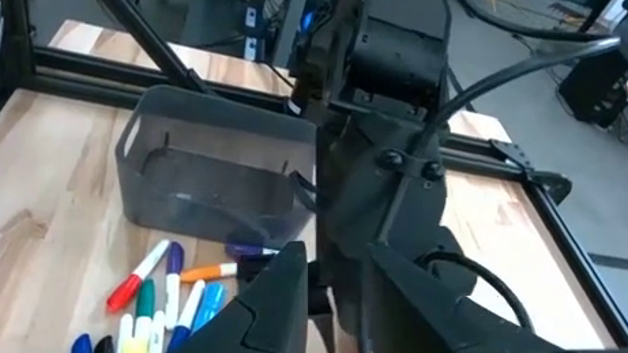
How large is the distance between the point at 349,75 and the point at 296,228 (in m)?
0.20

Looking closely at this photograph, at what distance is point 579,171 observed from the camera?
2.72 meters

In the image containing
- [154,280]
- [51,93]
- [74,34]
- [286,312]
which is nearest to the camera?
[286,312]

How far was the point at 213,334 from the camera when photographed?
0.202 feet

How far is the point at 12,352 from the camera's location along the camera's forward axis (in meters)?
0.32

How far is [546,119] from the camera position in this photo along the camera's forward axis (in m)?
3.13

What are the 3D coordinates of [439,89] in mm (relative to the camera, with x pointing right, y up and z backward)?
(80, 56, -288)

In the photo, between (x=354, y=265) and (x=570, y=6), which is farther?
(x=570, y=6)

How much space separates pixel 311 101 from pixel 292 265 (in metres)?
0.51

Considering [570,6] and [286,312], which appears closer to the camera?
[286,312]

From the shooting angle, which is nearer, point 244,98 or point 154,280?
point 154,280

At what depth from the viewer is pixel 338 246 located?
0.25 m

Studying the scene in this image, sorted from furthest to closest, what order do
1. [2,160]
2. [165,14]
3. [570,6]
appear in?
[570,6] > [165,14] > [2,160]

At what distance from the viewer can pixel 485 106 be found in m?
2.98

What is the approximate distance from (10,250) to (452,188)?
0.54 meters

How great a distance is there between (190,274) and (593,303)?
493 millimetres

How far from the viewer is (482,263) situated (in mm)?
549

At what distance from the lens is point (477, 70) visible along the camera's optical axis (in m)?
3.34

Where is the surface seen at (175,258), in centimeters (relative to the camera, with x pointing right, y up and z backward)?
(-13.1, -7.7, -41.2)

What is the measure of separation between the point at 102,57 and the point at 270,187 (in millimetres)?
289

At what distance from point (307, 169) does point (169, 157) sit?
0.16 meters

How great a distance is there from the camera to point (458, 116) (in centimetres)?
80.2

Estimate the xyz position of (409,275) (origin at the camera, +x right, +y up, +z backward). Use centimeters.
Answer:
(1.8, -1.9, -8.4)
